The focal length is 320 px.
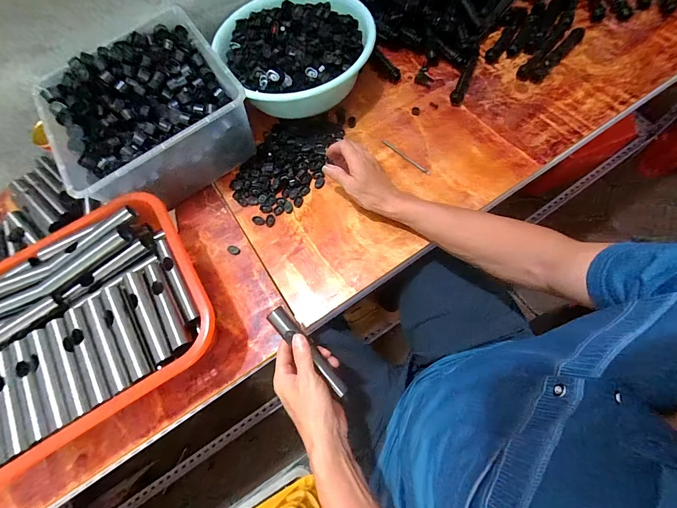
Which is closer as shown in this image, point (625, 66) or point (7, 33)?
point (7, 33)

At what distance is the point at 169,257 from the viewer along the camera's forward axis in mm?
478

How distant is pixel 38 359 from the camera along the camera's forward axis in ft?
1.398

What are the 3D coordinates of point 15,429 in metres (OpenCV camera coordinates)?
(-0.397, 0.216, 0.399)

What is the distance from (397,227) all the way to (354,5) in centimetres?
44.2

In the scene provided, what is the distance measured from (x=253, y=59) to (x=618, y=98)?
25.85 inches

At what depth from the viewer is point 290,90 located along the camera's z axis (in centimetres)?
55.9

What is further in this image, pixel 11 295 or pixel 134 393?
pixel 11 295

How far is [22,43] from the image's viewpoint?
525 millimetres

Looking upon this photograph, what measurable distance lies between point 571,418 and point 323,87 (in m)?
0.538

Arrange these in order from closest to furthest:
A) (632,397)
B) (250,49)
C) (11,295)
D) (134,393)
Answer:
(632,397) < (134,393) < (11,295) < (250,49)

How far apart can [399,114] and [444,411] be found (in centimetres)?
51.5

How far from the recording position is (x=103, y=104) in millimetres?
581

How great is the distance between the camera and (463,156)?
573 millimetres

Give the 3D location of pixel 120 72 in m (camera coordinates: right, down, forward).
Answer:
(-0.378, -0.315, 0.562)

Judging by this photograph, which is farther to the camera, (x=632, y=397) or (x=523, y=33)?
(x=523, y=33)

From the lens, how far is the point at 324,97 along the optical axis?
57.9 cm

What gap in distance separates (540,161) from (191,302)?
60.2 cm

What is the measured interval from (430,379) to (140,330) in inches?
16.33

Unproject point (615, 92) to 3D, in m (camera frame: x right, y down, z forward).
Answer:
(0.495, -0.289, 0.580)

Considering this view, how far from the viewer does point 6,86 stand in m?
0.552

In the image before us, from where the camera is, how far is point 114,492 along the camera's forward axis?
92.9cm

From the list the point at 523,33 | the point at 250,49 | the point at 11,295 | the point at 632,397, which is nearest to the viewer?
the point at 632,397
